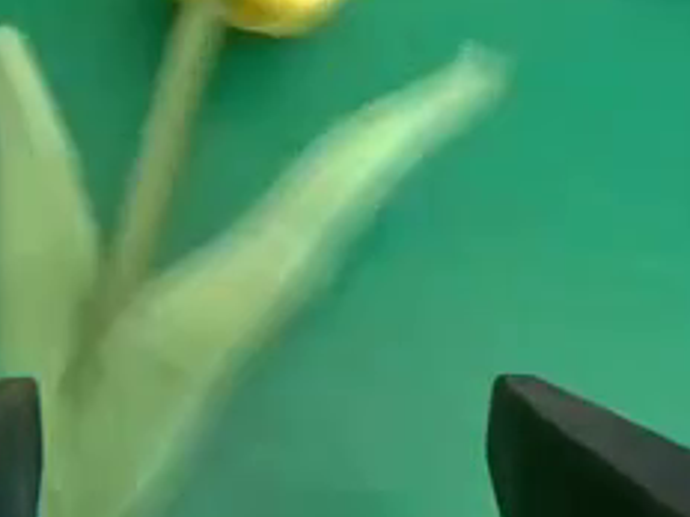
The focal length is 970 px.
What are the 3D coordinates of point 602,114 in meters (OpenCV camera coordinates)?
(0.045, -0.026, 0.183)

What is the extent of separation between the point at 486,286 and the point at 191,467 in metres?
0.056

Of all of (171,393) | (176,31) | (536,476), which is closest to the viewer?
(536,476)

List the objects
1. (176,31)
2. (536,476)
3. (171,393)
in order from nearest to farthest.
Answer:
(536,476)
(171,393)
(176,31)

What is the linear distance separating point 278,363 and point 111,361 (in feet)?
0.083

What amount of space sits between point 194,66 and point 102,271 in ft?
0.122

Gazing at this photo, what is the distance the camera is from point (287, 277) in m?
0.146

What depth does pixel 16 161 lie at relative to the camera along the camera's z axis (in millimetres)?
145

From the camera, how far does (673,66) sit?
7.53 inches

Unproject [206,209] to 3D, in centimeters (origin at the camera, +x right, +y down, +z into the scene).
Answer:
(-2.2, -0.8, 15.3)

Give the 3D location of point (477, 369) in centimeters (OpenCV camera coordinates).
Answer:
(2.0, 1.7, 15.4)

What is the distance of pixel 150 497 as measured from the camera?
0.133 metres

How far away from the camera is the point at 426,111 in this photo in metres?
0.166

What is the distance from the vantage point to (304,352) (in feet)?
0.485

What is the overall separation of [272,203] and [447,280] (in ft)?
0.101

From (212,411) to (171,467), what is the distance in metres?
0.011

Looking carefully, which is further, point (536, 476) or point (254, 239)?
point (254, 239)

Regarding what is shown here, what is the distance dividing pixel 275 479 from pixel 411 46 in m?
0.082

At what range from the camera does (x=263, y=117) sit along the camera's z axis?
0.533ft

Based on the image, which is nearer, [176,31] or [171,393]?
[171,393]

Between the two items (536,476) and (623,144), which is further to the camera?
(623,144)

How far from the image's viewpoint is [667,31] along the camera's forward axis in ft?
0.635

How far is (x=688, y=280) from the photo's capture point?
0.172 metres
